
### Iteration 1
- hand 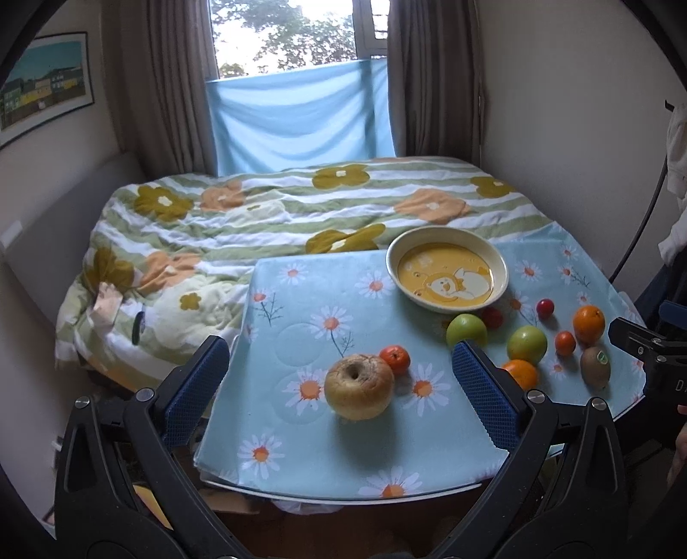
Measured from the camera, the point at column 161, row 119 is 43 in away.

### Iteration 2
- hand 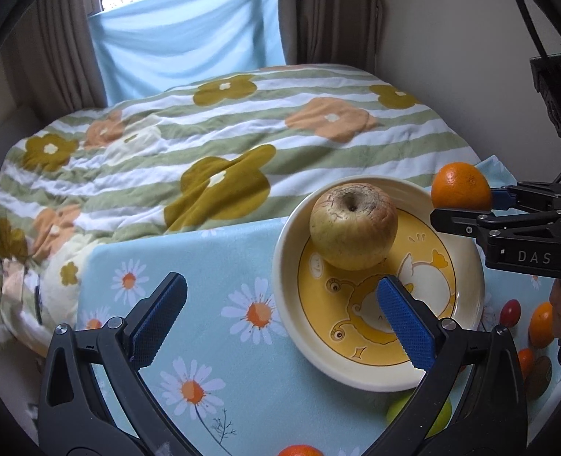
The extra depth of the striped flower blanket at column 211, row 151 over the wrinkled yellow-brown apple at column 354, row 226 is 17 in.
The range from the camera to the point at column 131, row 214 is 19 in.
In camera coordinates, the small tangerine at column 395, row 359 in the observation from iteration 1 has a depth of 11 in.
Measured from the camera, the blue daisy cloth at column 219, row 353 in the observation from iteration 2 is 7 in away.
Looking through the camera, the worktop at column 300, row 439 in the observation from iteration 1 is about 9 in away.
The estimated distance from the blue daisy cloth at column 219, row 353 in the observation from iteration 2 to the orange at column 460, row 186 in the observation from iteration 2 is 9 in.
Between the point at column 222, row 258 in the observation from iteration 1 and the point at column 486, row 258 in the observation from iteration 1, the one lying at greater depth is the point at column 222, row 258 in the observation from iteration 1.
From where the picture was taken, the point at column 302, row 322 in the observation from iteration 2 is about 6 in away.
